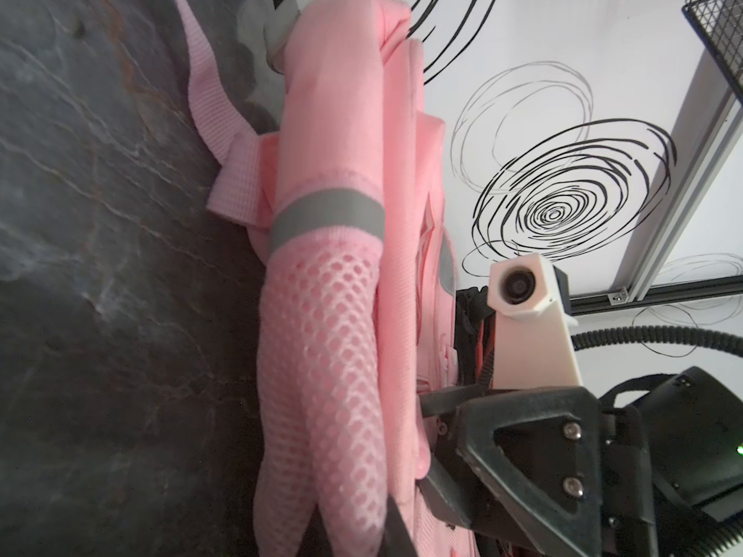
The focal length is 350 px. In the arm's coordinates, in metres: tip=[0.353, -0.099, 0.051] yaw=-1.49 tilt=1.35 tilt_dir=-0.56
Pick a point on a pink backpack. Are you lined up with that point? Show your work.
Pink backpack: at (333, 192)
Where the gripper would land, going straight down: (218, 503)
Offset right in the image ~ -0.042 m, after correcting for the viewing angle (in raw pixels, the point is right of the landing spot)
Offset up in the image ~ 0.064 m
Image right, in the arm's axes = (cos(yaw), sin(yaw)) = (cos(-1.49), sin(-1.49)) = (0.081, -0.997)
Image up, in the arm's axes = (-sin(yaw), cos(yaw)) = (0.997, 0.081)
Move = offset right * image right + offset up * image up = -0.042 * (0.081, -0.997) + 0.064 * (0.997, 0.081) = (0.060, 0.047) m
Goal = tip + move = (0.353, -0.099) + (0.060, 0.047) = (0.413, -0.052) m
Distance to move = sqrt(0.060**2 + 0.047**2) = 0.076 m
Lined up (within 0.02 m)? 0.076 >= 0.02, so no
